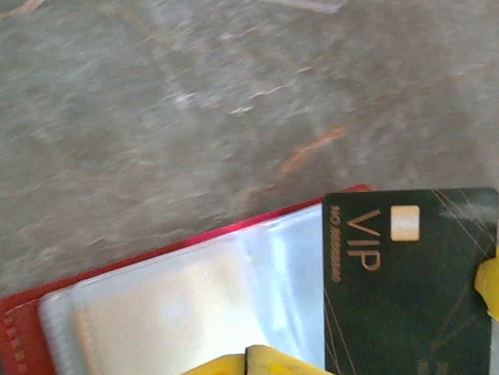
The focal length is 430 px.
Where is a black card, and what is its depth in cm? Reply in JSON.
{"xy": [405, 314], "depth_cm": 13.8}
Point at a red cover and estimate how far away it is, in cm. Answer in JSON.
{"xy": [22, 346], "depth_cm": 10.4}
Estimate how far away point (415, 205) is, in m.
0.135
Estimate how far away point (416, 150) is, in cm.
25.3
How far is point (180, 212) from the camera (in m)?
0.145
